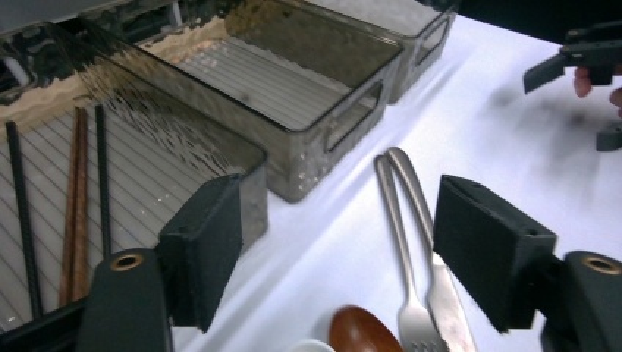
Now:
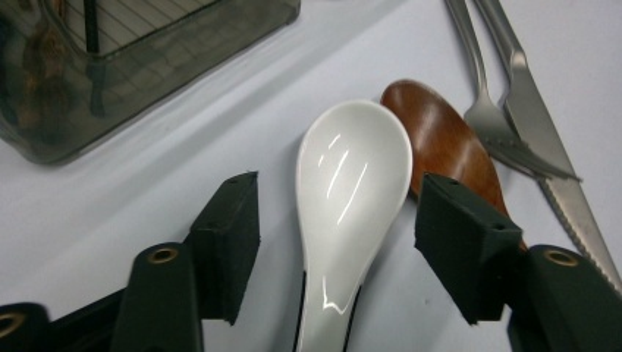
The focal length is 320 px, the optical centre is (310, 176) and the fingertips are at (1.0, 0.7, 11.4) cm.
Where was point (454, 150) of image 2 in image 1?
out of view
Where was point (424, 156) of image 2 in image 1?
out of view
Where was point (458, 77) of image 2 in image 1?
[393, 274]
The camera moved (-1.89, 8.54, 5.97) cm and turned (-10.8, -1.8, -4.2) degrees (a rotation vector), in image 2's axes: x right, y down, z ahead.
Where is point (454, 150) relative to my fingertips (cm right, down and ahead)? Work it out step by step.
In image 1: out of view, so can't triangulate
Depth by eye ≈ 12.2 cm
Right of the camera = (x - centre x) × depth / focal length = (454 - 310) × 12.2 / 320 = 5.5 cm
Down from the camera = (y - centre y) × depth / focal length = (150 - 176) × 12.2 / 320 = -1.0 cm
From the fingertips = (right, down, depth) - fingertips = (5.5, -1.0, 12.2) - (1.0, 0.7, 11.4) = (4.5, -1.7, 0.8) cm
Between the fingers? maybe
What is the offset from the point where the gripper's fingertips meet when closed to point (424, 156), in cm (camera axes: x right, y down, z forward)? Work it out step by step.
In image 1: out of view, so can't triangulate
Depth by eye ≈ 11.5 cm
Right of the camera = (x - centre x) × depth / focal length = (424 - 310) × 11.5 / 320 = 4.1 cm
Down from the camera = (y - centre y) × depth / focal length = (156 - 176) × 11.5 / 320 = -0.7 cm
From the fingertips = (right, down, depth) - fingertips = (4.1, -0.7, 11.5) - (1.0, 0.7, 11.4) = (3.1, -1.4, 0.1) cm
Between the fingers? maybe
